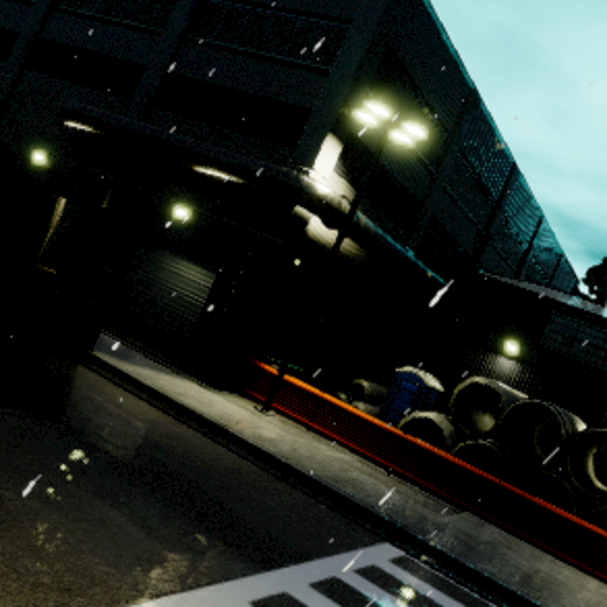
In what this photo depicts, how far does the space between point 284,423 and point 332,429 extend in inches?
58.3

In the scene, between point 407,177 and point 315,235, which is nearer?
point 315,235

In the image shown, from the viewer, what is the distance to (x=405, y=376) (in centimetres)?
2453

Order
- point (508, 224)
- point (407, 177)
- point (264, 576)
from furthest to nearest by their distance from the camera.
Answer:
point (508, 224)
point (407, 177)
point (264, 576)

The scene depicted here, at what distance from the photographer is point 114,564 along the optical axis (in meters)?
7.97

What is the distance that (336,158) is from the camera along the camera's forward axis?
72.9 feet

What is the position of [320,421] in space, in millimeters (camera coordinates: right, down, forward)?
(690, 3588, 20178)

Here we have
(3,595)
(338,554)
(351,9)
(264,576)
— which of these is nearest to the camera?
(3,595)

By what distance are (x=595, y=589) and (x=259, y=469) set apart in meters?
8.11

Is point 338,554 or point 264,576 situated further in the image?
point 338,554

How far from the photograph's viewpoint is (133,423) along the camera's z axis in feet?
46.9

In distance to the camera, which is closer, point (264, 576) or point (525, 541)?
point (264, 576)

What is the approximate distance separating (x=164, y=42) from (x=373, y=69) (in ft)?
28.7

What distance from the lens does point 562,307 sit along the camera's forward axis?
1007 inches

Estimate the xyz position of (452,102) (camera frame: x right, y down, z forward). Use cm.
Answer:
(649, -845, 2743)

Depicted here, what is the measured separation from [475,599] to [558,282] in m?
43.3

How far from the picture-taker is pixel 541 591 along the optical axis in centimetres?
1231

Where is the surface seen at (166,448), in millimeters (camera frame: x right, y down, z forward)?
(-2492, 2827, 13409)

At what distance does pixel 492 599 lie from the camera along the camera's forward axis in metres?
11.4

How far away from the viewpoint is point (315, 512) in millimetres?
12872

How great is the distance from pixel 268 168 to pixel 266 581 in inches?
561

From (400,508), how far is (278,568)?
5788 mm

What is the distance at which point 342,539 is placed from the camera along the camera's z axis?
11.9 meters
